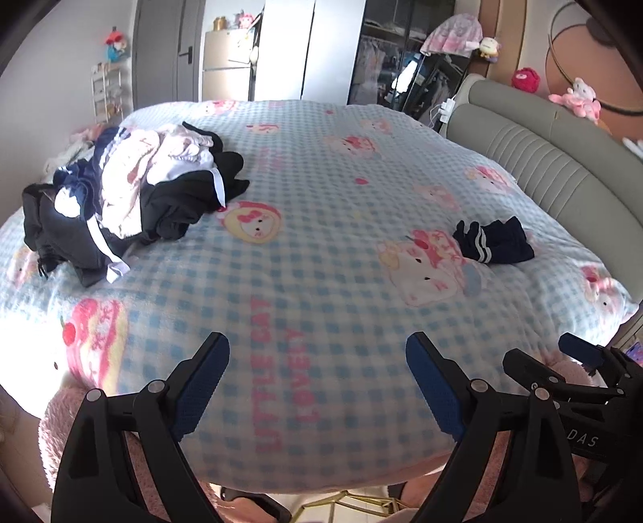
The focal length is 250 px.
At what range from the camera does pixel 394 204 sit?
21.49 inches

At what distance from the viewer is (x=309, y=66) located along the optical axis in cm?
155.6

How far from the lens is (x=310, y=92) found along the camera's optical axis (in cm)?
173.4

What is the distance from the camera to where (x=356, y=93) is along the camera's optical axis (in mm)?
1768

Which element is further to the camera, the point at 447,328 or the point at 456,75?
the point at 456,75

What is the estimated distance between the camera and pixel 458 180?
70.9 cm

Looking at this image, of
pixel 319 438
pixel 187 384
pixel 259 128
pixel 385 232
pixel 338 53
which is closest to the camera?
pixel 187 384

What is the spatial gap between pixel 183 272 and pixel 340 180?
438 millimetres

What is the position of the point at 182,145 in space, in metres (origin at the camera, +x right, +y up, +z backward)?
(-0.241, 0.221, -0.363)

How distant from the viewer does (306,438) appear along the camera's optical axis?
0.205 m

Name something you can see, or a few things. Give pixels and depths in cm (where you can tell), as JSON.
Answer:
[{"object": "wardrobe", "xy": [402, 60], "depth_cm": 151.4}, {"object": "small shelf rack", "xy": [106, 97]}, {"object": "blue checked cat-print blanket", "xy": [321, 209], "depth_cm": 48.2}, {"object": "grey padded headboard", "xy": [542, 153]}]

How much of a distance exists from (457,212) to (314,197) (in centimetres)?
39.8

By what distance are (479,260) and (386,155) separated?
0.524 metres

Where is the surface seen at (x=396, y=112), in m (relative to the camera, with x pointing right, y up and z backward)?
(0.427, 0.831, -1.095)

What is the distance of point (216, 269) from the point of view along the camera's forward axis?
0.327 metres

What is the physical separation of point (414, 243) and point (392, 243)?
0.173 feet

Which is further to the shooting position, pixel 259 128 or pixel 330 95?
pixel 330 95

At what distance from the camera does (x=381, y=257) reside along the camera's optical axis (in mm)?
404
